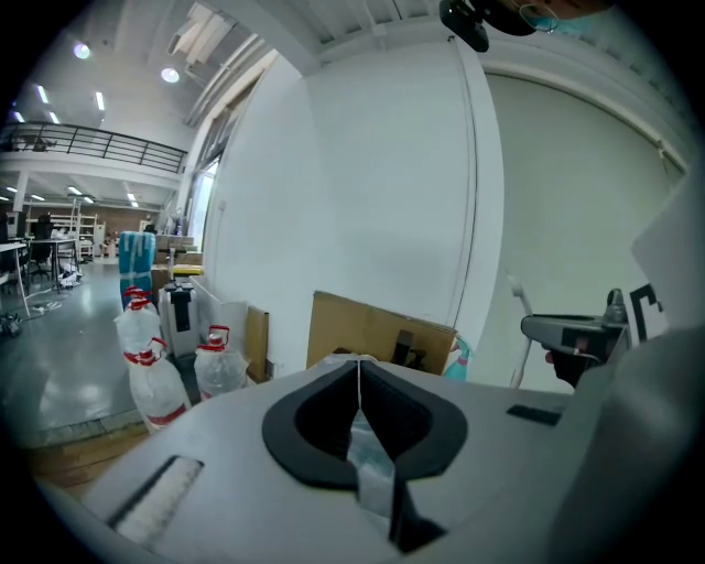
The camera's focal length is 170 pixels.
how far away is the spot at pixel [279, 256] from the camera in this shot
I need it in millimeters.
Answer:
891 mm or so.
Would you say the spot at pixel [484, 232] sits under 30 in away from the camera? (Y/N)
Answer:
Y.
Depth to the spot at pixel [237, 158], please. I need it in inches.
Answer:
Maybe 47.4 in.
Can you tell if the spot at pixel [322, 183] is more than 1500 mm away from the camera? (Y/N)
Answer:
N.
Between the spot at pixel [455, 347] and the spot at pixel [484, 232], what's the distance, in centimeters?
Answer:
Around 38.5 cm, point to point.
